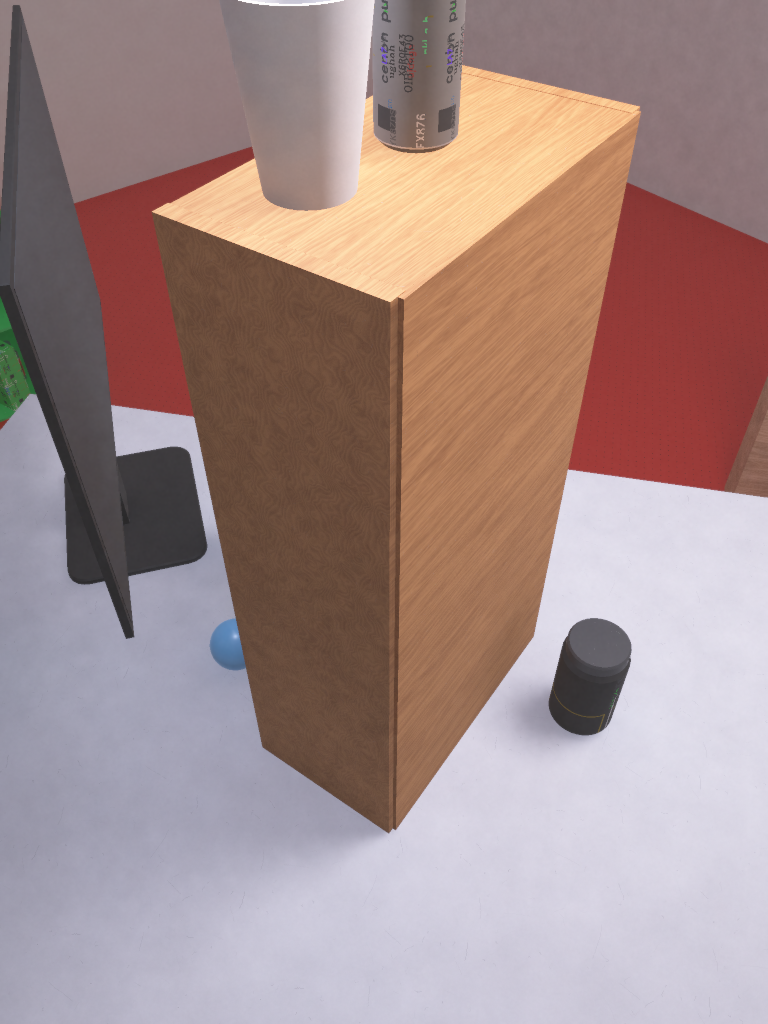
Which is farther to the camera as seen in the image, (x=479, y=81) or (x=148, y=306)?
(x=148, y=306)

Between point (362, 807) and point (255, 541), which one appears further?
point (362, 807)

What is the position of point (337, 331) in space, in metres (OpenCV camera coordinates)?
(-0.024, -0.093, 0.442)

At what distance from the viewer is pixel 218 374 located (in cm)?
52.9

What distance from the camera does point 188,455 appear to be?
3.914ft

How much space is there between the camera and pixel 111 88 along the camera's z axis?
3460 mm

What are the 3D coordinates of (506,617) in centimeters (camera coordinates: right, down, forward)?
(12.0, 10.3, 84.2)

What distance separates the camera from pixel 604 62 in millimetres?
3563

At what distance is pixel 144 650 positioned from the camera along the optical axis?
0.98 metres

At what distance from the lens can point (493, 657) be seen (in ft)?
2.84

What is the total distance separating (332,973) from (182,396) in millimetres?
2187

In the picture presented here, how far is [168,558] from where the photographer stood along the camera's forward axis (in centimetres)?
106.0

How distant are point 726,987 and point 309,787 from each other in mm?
409

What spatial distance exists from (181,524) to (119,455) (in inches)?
7.19

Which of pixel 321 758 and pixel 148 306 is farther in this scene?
pixel 148 306

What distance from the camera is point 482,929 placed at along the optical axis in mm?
766

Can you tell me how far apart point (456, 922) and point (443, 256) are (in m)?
0.60
